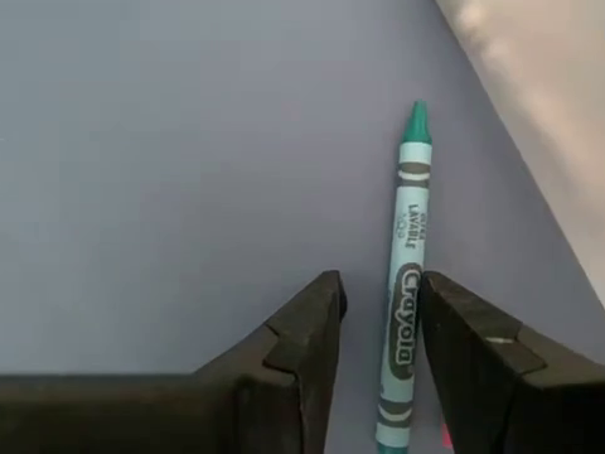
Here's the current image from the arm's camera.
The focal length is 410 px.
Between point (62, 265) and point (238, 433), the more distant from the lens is point (62, 265).
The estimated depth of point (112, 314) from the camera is 4.1 in.
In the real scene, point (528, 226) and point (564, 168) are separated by 0.7 in, point to point.
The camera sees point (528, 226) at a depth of 4.4 in.
